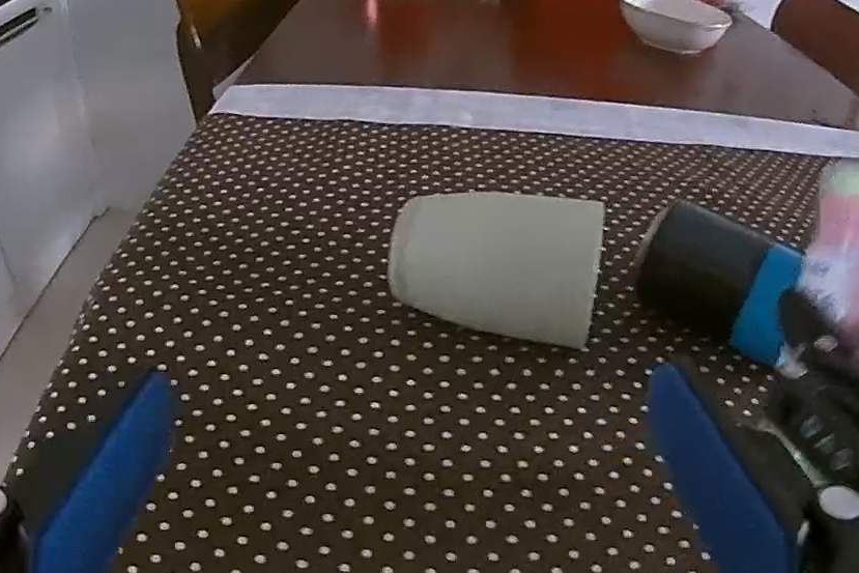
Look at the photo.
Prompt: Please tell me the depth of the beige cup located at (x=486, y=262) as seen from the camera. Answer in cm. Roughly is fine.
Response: 32 centimetres, roughly.

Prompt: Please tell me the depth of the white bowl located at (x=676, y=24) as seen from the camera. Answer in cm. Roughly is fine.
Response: 81 centimetres, roughly.

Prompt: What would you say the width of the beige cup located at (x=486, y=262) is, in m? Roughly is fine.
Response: About 0.07 metres.

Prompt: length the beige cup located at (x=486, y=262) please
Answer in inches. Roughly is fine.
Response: It's 4 inches long.

